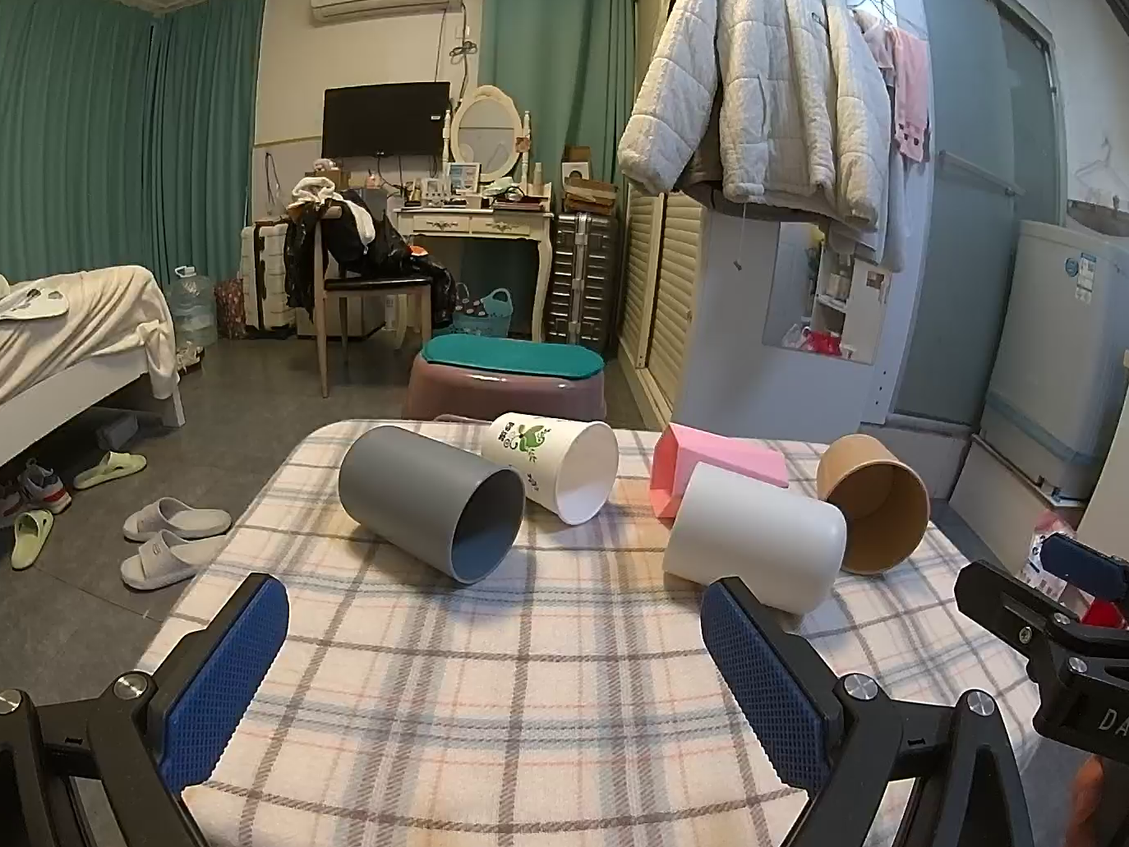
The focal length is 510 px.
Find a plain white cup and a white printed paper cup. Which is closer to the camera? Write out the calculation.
Plain white cup: at (755, 536), depth: about 24.7 cm
White printed paper cup: at (554, 463), depth: about 32.3 cm
Depths: 24.7 < 32.3
Closer: plain white cup
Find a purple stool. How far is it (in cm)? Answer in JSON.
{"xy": [509, 384], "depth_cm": 77.4}
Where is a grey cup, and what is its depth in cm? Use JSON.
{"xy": [430, 503], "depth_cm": 26.8}
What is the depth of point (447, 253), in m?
2.493
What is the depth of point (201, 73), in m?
2.366
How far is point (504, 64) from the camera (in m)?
2.204
